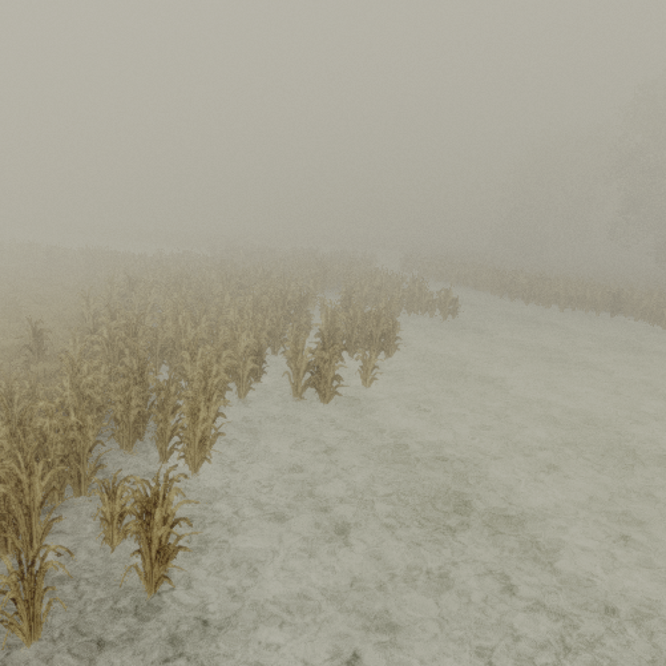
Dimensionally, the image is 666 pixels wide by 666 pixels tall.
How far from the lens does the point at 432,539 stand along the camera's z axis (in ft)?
23.2

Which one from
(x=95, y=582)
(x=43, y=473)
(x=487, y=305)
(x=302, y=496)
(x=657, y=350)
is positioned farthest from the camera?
(x=487, y=305)

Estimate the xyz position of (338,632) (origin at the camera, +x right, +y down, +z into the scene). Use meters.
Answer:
(0.05, 3.68, 5.30)

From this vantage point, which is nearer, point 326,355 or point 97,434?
point 97,434

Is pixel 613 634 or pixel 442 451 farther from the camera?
pixel 442 451

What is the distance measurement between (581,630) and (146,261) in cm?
2645

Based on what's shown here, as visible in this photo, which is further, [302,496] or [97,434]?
[97,434]

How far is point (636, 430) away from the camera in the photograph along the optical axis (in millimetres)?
11808

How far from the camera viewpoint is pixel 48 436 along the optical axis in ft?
20.9

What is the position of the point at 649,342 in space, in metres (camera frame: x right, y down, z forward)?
(14.74, 0.43, 21.00)

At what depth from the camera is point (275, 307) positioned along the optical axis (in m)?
16.2

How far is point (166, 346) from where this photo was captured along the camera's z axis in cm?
1217

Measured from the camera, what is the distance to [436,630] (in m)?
5.51

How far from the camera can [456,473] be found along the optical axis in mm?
9004

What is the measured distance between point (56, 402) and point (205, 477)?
2.90 metres

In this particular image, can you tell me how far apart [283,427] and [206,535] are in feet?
12.3

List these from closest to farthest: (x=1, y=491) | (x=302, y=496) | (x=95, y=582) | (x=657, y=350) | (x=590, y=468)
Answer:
1. (x=1, y=491)
2. (x=95, y=582)
3. (x=302, y=496)
4. (x=590, y=468)
5. (x=657, y=350)

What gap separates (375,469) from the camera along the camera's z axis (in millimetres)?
8811

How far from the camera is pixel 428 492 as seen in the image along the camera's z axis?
8284 millimetres

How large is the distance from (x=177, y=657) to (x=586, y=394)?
532 inches
